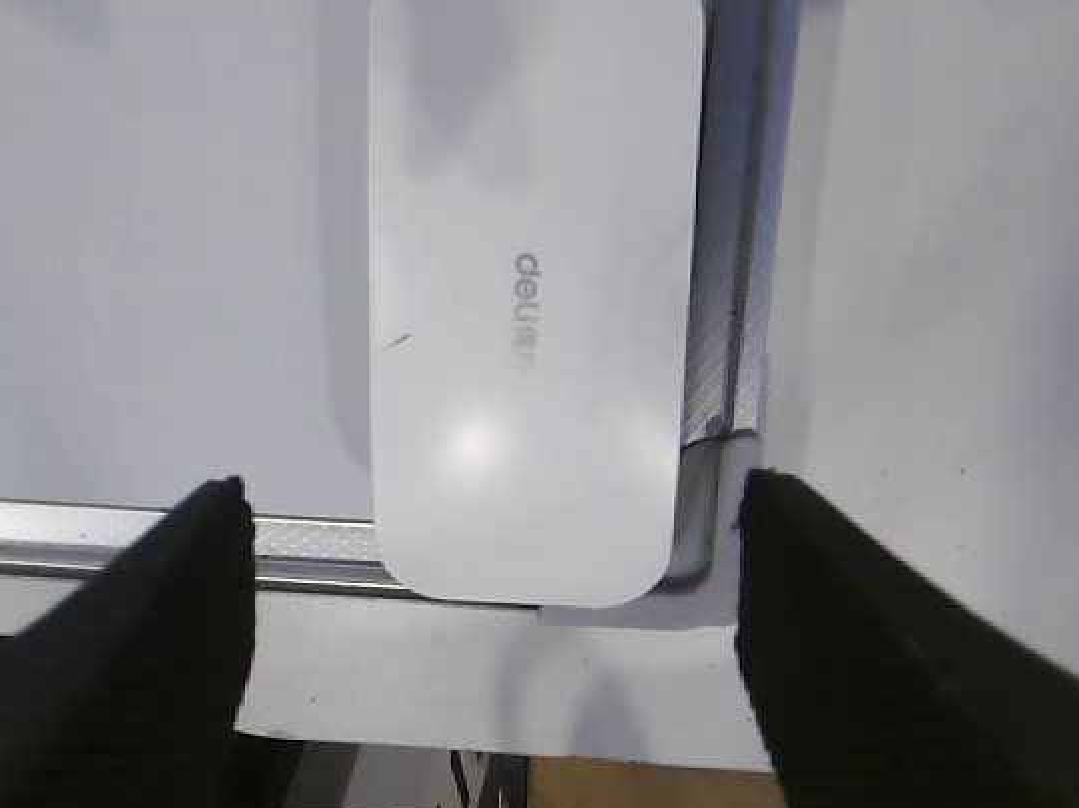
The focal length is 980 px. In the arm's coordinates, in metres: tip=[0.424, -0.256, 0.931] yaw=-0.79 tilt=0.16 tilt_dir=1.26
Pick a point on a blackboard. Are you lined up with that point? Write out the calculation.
Blackboard: at (95, 189)
Spot straight below the gripper: (510, 362)
Gap right in the picture ≈ -0.097 m
Gap up in the picture ≈ 0.026 m
Picture right, in the arm's axes = (cos(yaw), sin(yaw)) = (cos(-0.79), sin(-0.79)) = (0.704, -0.710)
Picture up, in the arm's axes = (-sin(yaw), cos(yaw)) = (0.710, 0.704)
Move = gap right × picture right + gap up × picture up = -0.097 × (0.704, -0.710) + 0.026 × (0.710, 0.704) = (-0.050, 0.087) m
Goal = tip + move = (0.424, -0.256) + (-0.050, 0.087) = (0.374, -0.169) m
Distance to move = √((-0.050)² + 0.087²) = 0.100 m
Lined up (within 0.02 m)? 0.100 ≥ 0.02, so no
